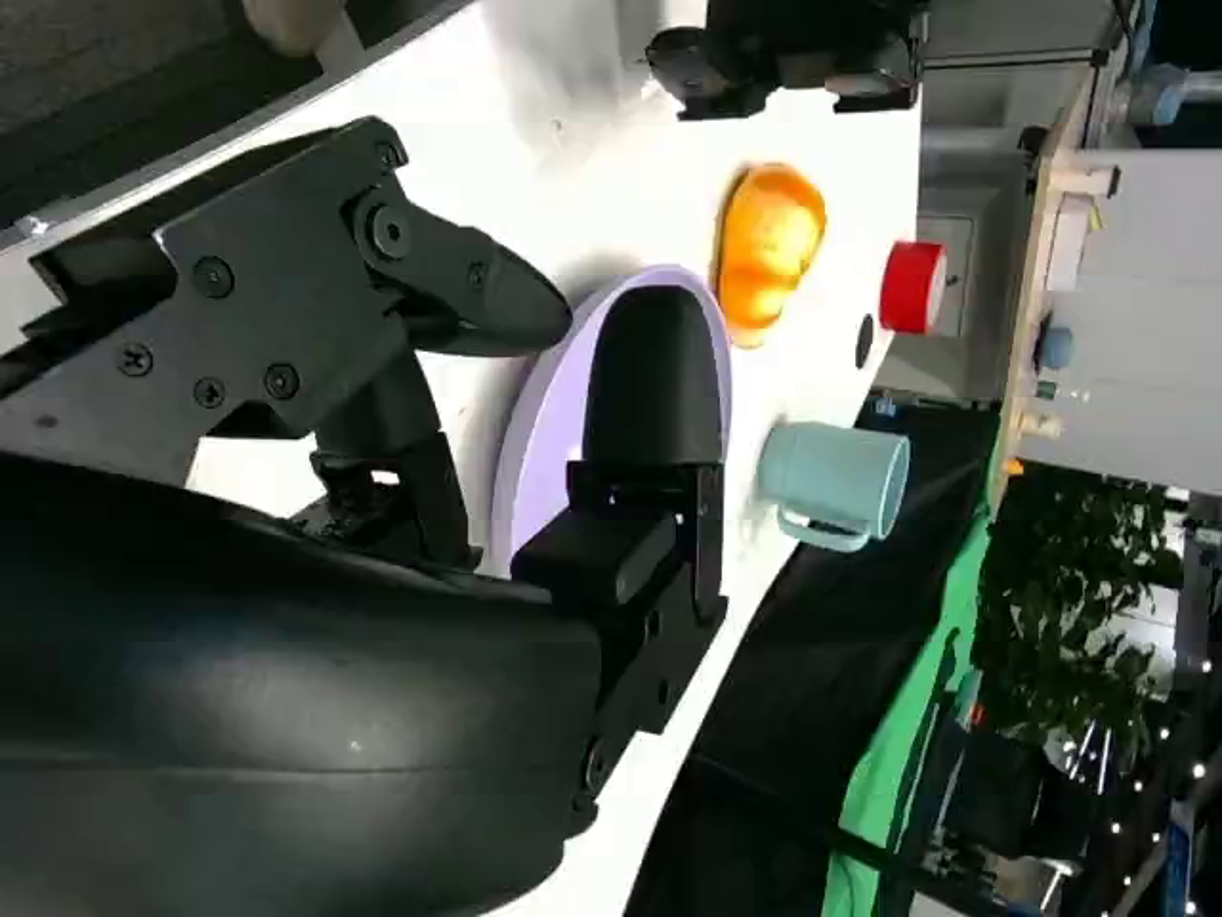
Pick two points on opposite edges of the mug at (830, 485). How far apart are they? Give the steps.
True size ≈ 9.1 cm
Edge pixels: (821, 546), (839, 427)
Size in pixels = √((839 - 821)² + (546 - 427)²) = 120 px
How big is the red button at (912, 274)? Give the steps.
True size ≈ 9.5 cm
Edge pixels: (912, 241), (912, 333)
Size in pixels = 333 - 241 = 92 px
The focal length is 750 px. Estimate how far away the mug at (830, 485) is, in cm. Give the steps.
Depth = focal length × true size / size in pixels = 750 × 9.1 / 120 = 56.9 cm
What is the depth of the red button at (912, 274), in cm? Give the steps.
Depth = focal length × true size / size in pixels = 750 × 9.5 / 92 = 77.4 cm
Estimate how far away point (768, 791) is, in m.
0.873
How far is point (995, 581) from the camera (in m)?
3.756
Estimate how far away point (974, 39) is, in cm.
193.0
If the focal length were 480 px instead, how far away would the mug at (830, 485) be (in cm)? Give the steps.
Depth = focal length × true size / size in pixels = 480 × 9.1 / 120 = 36.4 cm
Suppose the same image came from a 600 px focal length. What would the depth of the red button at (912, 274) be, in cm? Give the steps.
Depth = focal length × true size / size in pixels = 600 × 9.5 / 92 = 62.0 cm
